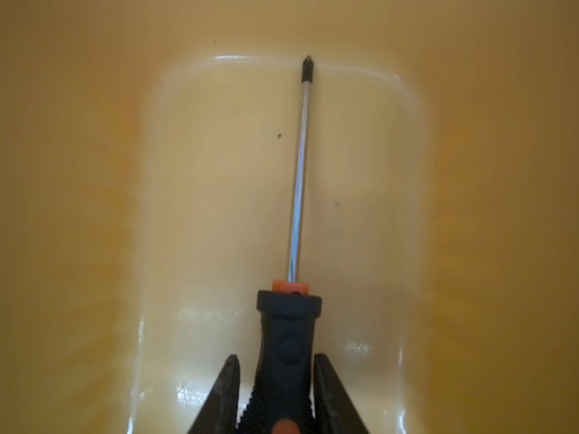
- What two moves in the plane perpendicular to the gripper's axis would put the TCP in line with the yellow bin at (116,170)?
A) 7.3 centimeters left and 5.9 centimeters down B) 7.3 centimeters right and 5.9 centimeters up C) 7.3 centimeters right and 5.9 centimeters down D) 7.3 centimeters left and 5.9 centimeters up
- D) 7.3 centimeters left and 5.9 centimeters up
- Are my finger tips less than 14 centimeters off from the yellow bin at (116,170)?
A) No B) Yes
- B) Yes
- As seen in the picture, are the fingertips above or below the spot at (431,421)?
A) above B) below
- A) above
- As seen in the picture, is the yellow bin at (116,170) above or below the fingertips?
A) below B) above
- B) above
